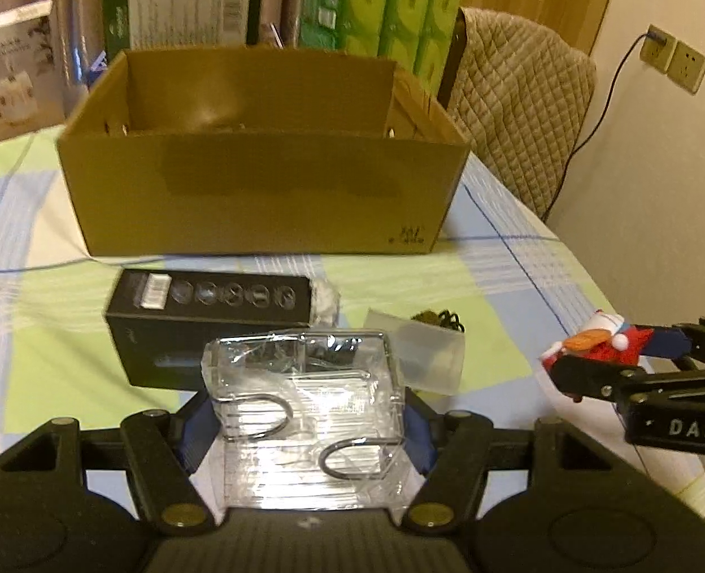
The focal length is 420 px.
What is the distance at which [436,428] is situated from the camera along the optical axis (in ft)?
0.343

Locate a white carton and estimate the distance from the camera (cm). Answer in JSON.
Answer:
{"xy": [16, 70], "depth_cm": 37.1}

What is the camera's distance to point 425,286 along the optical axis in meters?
0.395

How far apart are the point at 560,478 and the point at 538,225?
1.663ft

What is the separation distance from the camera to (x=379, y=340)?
0.159m

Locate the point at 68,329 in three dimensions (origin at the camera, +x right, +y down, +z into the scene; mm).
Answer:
(-228, 34, 283)

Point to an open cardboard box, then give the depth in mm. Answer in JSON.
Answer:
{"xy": [264, 183], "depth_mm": 318}

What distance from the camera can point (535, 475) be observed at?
2.79 inches

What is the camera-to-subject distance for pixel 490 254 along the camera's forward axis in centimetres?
44.9

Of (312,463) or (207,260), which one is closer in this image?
(312,463)

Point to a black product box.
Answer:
[202, 330]

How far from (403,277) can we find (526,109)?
2.095 feet

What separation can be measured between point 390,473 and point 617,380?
110mm

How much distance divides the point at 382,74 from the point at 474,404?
0.386 m

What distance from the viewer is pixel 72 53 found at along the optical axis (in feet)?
3.540

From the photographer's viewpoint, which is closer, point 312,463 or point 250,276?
point 312,463

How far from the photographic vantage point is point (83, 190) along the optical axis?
0.918 feet

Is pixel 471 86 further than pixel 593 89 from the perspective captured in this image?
No

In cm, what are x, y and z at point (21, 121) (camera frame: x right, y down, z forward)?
(-46.4, -24.2, 42.7)

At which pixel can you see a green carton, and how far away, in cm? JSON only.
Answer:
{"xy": [185, 8], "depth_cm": 40.2}

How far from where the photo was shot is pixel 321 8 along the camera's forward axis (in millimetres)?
484
